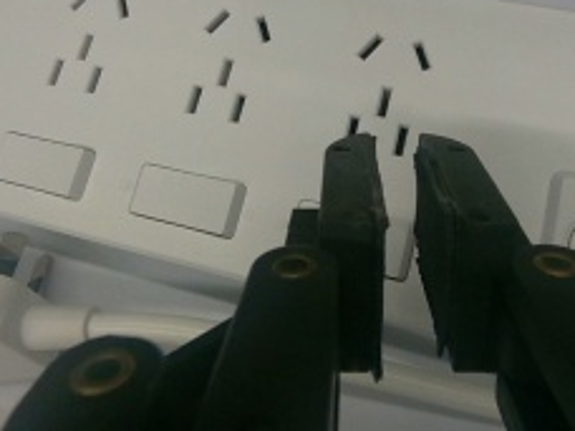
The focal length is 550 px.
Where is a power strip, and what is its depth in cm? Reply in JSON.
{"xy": [150, 81], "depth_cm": 15.0}
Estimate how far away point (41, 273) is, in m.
0.16
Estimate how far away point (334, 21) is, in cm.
14.7
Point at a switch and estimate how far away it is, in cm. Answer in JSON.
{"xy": [41, 165], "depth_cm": 14.8}
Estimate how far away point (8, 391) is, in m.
0.16
